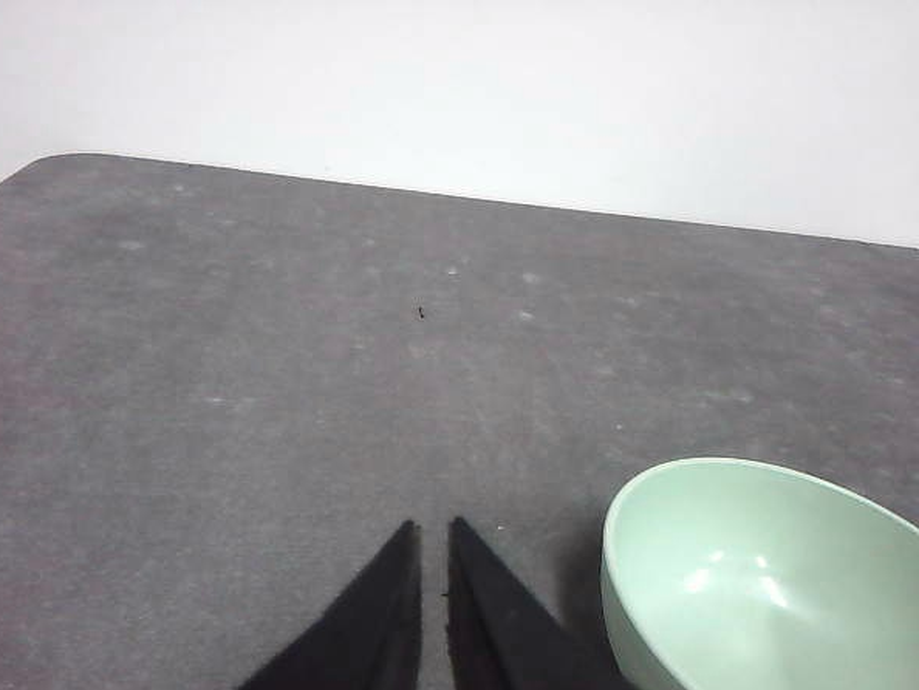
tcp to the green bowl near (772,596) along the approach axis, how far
Along the gripper's pointing direction, the green bowl near (772,596) lies ahead of the fingertips by 135 millimeters.
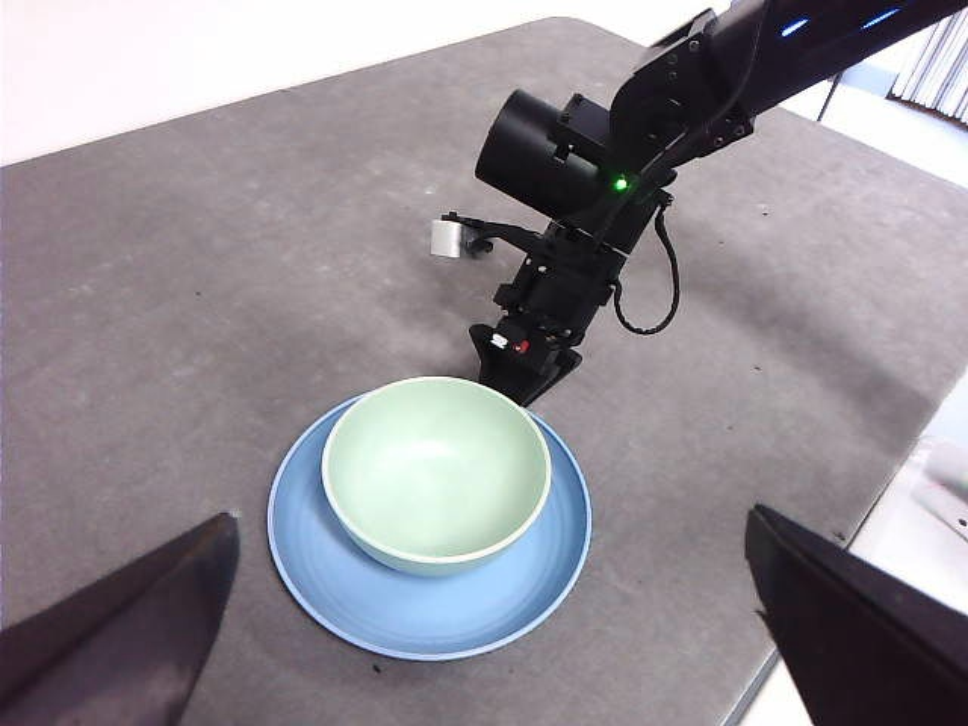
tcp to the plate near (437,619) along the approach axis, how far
Along the gripper's pointing direction, the plate near (437,619) lies ahead of the fingertips by 221 millimeters.
